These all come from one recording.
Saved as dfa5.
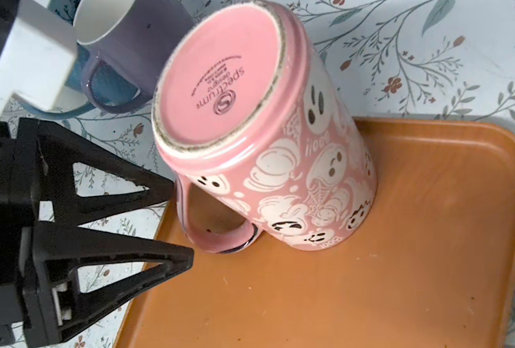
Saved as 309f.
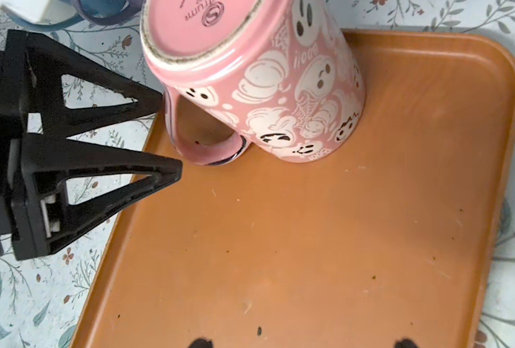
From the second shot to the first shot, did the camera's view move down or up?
up

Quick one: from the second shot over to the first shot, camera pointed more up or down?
up

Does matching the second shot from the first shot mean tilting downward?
yes

